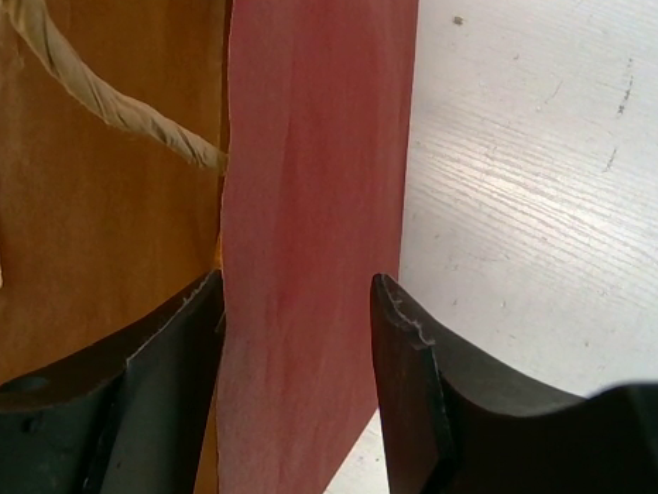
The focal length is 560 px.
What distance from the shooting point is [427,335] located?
0.102 metres

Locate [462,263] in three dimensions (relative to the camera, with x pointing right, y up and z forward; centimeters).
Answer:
(8.6, -1.0, 35.9)

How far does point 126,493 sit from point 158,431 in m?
0.015

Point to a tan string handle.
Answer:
(79, 89)

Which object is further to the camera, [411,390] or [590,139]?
[590,139]

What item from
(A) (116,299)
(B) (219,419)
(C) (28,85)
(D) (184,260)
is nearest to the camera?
(B) (219,419)

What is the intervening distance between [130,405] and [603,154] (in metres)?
0.332

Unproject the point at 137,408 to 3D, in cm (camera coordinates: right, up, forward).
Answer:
(-2.7, -2.3, 7.9)

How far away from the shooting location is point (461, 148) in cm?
35.5

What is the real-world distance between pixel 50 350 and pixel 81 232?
1.89 inches

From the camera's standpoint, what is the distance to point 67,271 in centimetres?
21.6

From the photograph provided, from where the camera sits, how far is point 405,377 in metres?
0.093

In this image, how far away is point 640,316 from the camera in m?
0.335

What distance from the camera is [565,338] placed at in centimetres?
34.6

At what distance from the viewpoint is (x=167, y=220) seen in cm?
29.0

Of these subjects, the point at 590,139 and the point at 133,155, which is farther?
the point at 590,139

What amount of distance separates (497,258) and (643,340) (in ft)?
0.319

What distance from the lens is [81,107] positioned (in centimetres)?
22.2
